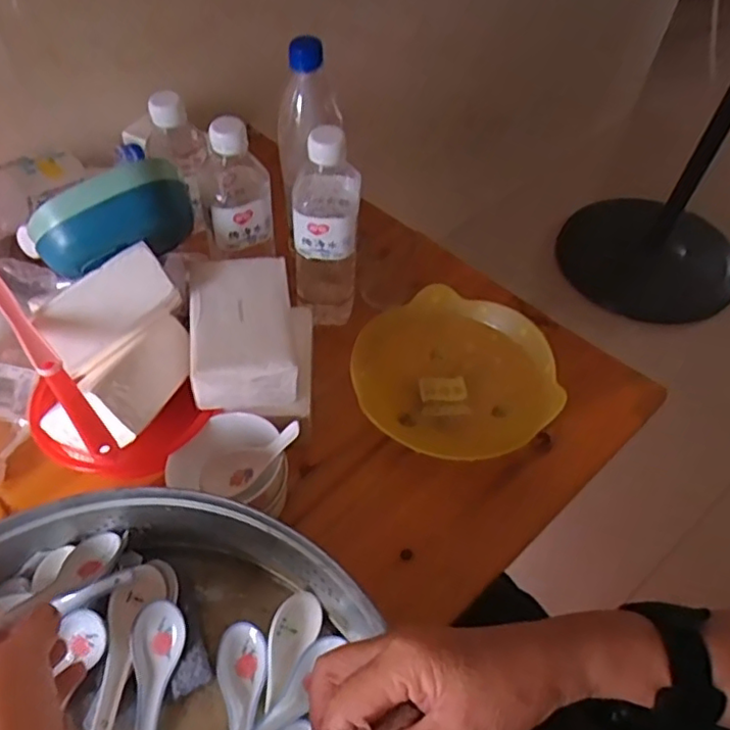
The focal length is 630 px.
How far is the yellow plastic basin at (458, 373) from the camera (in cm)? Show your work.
Edges: (350, 373), (557, 373)
Physical span ≈ 19.4 cm
Apparent span = 557 - 350 = 207 px
Depth = focal length * physical span / apparent span = 630 * 19.4 / 207 = 59.0 cm
